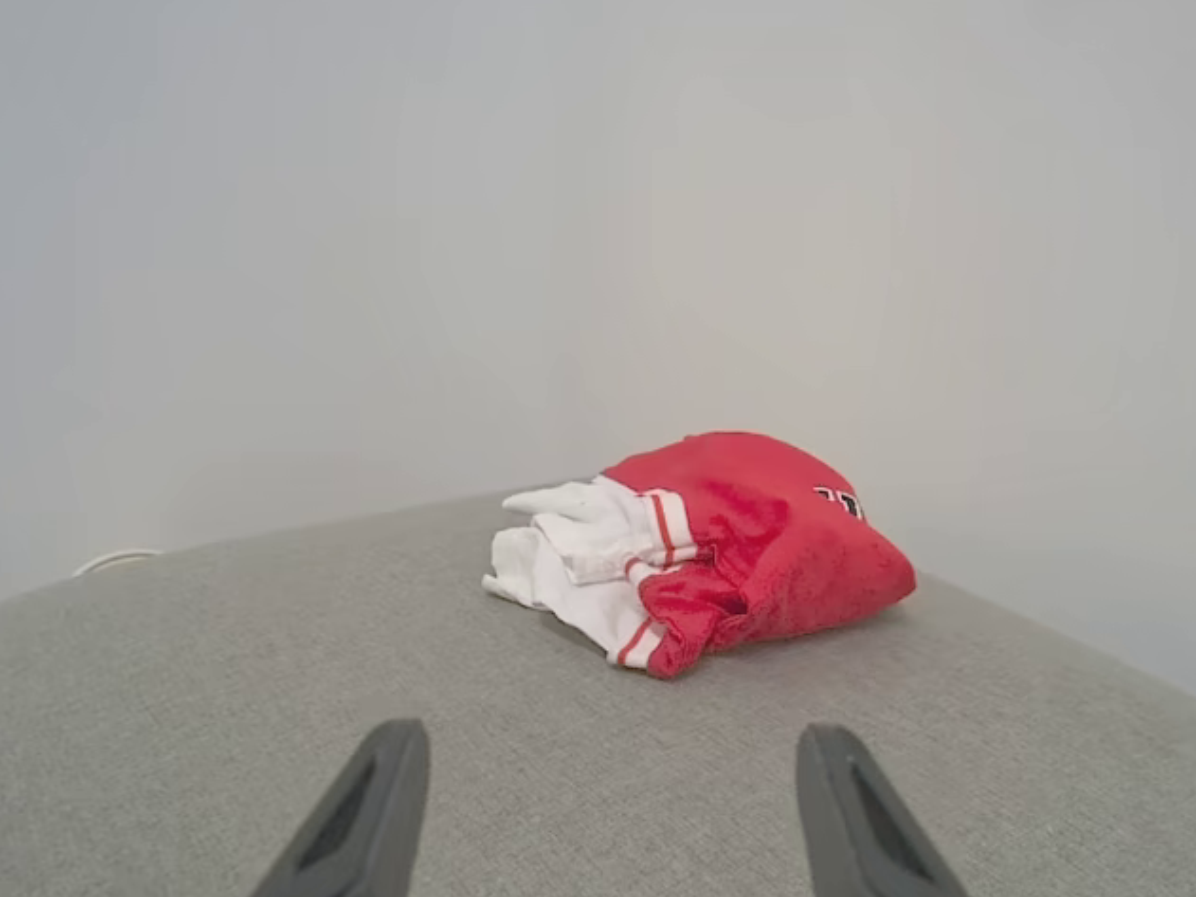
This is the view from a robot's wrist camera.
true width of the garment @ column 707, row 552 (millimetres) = 162
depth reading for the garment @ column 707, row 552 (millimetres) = 423
